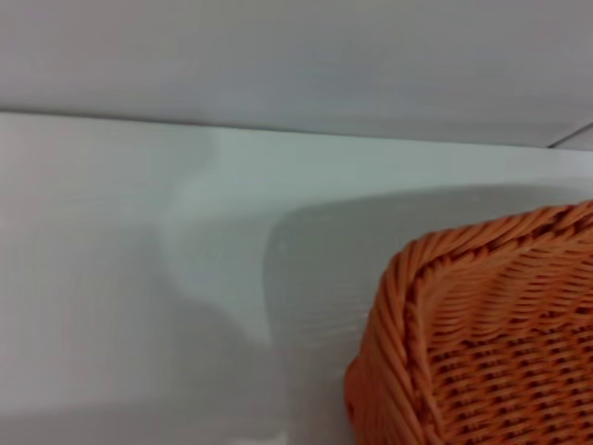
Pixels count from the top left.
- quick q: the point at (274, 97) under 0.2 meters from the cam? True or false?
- False
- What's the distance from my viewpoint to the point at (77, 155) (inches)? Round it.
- Approximately 11 inches
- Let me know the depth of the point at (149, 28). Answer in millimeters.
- Approximately 211 millimeters
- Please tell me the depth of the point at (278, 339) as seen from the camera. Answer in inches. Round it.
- Approximately 11 inches
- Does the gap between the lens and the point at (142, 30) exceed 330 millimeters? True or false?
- False
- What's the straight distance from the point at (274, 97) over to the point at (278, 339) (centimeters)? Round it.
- Approximately 12 centimeters
